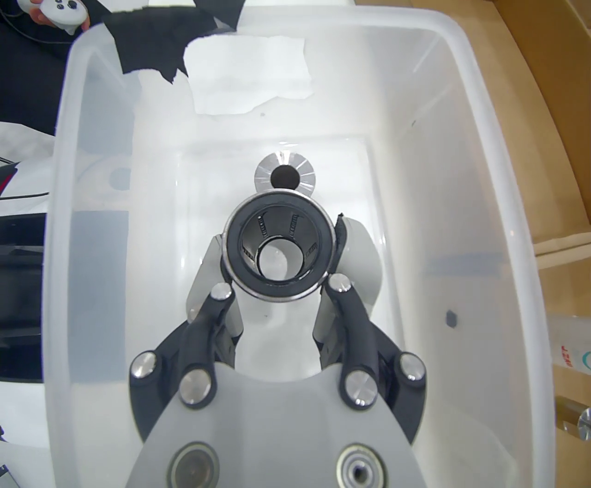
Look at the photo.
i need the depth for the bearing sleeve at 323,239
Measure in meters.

roughly 0.104 meters

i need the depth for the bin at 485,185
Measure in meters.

roughly 0.094 meters

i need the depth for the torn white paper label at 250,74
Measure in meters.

roughly 0.128 meters

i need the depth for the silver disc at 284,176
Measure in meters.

roughly 0.136 meters

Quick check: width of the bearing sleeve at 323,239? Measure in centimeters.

roughly 5.2 centimeters

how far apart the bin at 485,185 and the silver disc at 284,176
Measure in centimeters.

roughly 10.2 centimeters

